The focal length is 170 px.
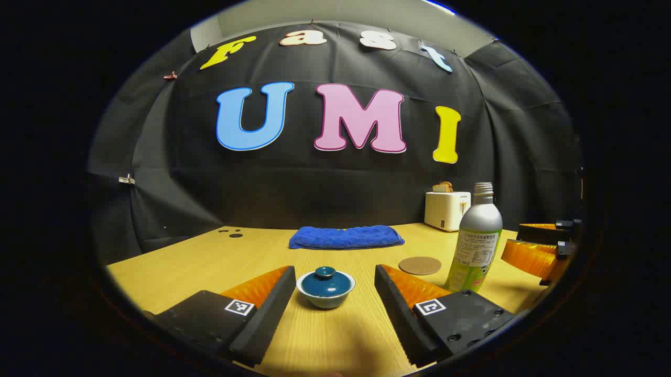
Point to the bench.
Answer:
[173, 262]

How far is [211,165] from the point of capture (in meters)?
0.541

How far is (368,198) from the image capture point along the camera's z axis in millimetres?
658

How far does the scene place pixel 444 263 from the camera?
0.284 meters

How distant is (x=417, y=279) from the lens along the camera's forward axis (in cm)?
10.2

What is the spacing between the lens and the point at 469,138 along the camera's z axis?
604 mm

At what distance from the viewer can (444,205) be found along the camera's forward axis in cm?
54.7

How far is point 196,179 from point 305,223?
1.736 feet

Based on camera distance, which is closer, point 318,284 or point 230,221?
point 318,284

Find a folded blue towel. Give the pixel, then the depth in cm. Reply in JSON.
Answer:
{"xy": [345, 236], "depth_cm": 50.4}

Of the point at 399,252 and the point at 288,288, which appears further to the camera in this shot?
the point at 399,252

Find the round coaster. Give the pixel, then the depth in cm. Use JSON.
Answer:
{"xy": [420, 265], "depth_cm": 29.7}

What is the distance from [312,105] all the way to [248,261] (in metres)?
0.613

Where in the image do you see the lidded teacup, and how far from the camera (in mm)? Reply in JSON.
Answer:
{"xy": [326, 288], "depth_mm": 177}

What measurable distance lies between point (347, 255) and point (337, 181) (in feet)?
1.057

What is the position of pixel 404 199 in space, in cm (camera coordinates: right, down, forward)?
(30.9, 3.0, 67.8)

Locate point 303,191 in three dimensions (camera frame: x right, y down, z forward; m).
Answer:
(-0.114, -0.005, 0.624)

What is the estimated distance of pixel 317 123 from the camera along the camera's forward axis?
566 mm

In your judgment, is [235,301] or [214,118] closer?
[235,301]

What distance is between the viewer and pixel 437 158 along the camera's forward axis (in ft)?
2.080

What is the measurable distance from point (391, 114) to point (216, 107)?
726mm
